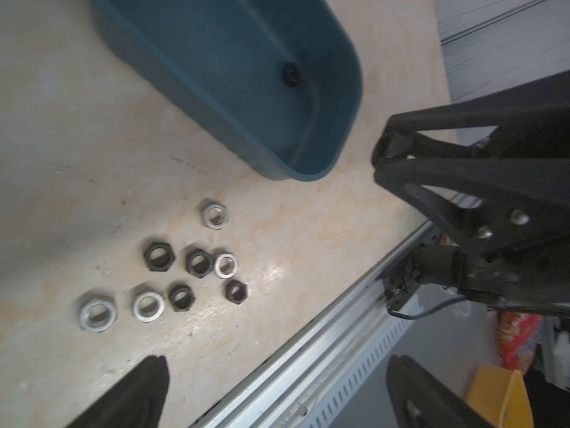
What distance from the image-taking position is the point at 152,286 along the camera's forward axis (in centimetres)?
20.3

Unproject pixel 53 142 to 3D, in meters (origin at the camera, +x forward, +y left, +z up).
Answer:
(0.170, 0.172, 0.050)

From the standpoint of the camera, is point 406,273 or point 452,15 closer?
point 406,273

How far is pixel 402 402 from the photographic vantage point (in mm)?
81

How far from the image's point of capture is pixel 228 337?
0.24 meters

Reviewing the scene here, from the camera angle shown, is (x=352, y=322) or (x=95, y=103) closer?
(x=95, y=103)

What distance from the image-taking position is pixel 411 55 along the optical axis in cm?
45.6

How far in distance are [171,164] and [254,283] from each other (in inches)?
5.61

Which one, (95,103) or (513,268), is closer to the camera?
(513,268)

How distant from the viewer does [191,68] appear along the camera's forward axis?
229 millimetres

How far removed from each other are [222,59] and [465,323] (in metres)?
0.69

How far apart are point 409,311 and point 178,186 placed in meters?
0.42

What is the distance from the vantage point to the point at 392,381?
0.09m

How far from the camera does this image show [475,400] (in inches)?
21.04

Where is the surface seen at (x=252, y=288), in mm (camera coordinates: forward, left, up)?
(259, 36, -77)

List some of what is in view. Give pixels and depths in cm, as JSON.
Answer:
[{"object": "desktop", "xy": [12, 148], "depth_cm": 15.7}]

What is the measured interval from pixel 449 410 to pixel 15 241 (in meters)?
0.25

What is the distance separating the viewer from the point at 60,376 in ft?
0.54
